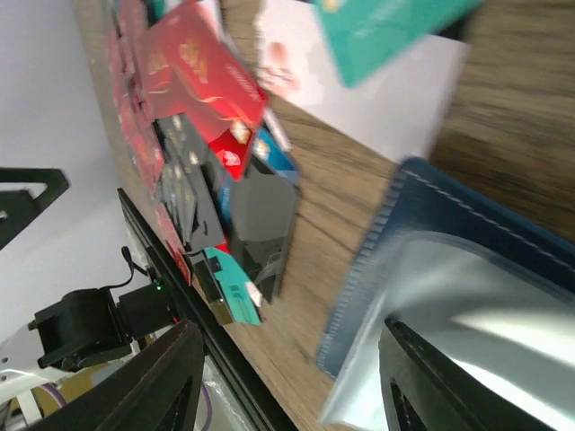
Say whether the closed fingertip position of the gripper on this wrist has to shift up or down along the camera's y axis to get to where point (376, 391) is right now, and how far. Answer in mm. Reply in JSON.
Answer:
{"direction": "down", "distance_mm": 27}

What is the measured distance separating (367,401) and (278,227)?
0.085 metres

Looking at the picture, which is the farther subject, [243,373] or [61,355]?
[61,355]

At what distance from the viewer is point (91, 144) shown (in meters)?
0.623

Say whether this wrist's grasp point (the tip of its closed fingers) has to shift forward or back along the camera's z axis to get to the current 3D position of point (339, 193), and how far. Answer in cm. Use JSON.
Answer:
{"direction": "forward", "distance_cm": 3.8}

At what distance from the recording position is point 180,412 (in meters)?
0.083

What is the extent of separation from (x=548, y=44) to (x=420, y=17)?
0.030 meters

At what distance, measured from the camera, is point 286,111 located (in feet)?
0.477

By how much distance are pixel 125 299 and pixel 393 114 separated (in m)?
0.441

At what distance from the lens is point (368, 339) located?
0.114 m

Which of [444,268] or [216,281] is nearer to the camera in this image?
[444,268]

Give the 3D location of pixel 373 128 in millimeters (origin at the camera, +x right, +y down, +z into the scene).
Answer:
(27, -27, 109)

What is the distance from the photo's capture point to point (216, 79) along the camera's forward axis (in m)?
0.178

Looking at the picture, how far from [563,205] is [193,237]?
10.21 inches

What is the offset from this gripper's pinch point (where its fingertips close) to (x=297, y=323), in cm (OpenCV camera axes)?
(0.5, 2.7, 10.2)

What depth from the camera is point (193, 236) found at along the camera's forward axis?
29.2cm

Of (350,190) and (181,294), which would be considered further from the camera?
(181,294)

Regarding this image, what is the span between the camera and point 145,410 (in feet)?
0.208

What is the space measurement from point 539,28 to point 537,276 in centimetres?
5.1

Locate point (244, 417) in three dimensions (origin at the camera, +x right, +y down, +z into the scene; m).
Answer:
(-0.042, 0.210, 0.361)

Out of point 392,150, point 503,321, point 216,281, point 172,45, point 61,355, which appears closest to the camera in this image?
point 503,321

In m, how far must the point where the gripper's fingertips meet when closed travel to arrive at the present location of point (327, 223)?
0.061

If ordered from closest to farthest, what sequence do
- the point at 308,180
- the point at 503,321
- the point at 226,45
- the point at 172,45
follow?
the point at 503,321, the point at 308,180, the point at 226,45, the point at 172,45

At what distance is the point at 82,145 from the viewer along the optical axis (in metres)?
0.617

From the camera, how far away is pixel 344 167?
0.126m

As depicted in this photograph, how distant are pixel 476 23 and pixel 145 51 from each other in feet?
0.731

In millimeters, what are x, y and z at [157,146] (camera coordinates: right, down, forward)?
(-105, -56, 287)
